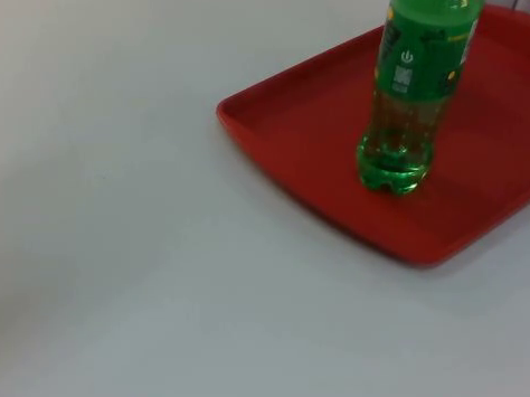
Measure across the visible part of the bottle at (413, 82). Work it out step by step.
Physical size ≈ 5.9 cm
Opposite edges: (375, 74), (454, 91)
Size in pixels = √((454 − 375)² + (91 − 74)²) = 81 px
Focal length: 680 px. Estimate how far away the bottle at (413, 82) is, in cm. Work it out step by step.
Distance from the camera = focal length × physical size ÷ size in pixels = 680 × 5.9 ÷ 81 = 49.5 cm
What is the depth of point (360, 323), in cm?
49.0
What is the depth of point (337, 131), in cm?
63.6
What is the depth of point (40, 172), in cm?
60.3
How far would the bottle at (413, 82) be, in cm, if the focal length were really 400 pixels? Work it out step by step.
Distance from the camera = focal length × physical size ÷ size in pixels = 400 × 5.9 ÷ 81 = 29.1 cm
